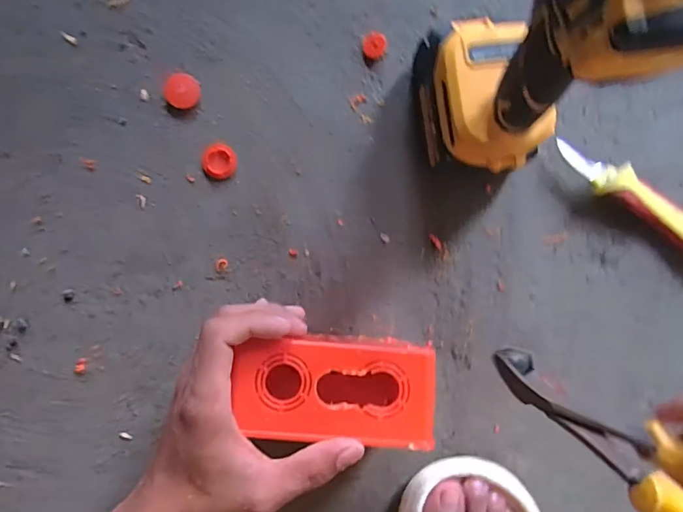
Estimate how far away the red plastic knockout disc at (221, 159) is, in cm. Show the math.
Edges: (219, 142), (219, 181)
Real size: about 3.1 cm
Size in pixels = 181 - 142 = 39 px
Focal length: about 490 px
Depth = focal length * real size / size in pixels = 490 * 3.1 / 39 = 38.9 cm
